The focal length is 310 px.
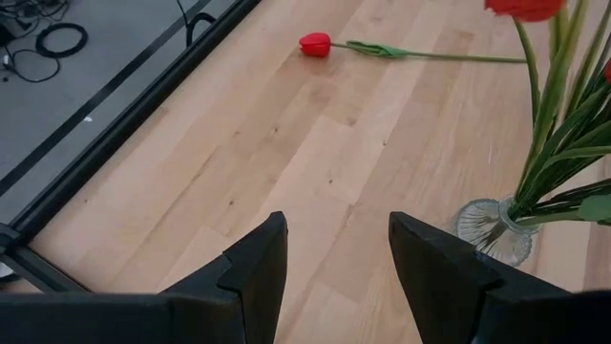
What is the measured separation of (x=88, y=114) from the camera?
152.6 cm

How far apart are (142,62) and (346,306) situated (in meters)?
1.841

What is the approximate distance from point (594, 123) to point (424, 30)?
420mm

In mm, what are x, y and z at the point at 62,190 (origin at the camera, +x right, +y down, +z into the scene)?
(-289, 18, 361)

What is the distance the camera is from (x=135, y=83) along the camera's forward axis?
1.621m

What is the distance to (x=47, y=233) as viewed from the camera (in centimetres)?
34.7

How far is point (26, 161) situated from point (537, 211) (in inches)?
72.90

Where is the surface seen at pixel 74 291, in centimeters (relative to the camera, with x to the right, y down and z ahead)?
(-23.3, 11.7, 30.7)

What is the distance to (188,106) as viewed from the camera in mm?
436

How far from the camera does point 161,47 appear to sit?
1.770 metres

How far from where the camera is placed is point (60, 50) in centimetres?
177.6

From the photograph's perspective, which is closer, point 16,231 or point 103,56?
point 16,231

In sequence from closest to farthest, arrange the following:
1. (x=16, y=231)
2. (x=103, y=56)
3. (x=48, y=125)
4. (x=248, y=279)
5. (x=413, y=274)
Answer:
1. (x=248, y=279)
2. (x=413, y=274)
3. (x=16, y=231)
4. (x=48, y=125)
5. (x=103, y=56)

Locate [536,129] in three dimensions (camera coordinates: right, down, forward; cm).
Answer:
(13.7, -2.8, 18.4)

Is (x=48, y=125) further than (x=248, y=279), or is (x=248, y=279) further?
(x=48, y=125)

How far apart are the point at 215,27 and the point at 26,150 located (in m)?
1.484

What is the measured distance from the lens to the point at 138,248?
1.122ft

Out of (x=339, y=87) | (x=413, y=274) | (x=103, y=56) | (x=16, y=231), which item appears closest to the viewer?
(x=413, y=274)

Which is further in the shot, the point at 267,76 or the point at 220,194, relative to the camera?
the point at 267,76

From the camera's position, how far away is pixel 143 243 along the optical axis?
34.5cm

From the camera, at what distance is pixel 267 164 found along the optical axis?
394 mm

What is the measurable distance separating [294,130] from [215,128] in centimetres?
10.7

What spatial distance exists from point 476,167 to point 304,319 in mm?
285
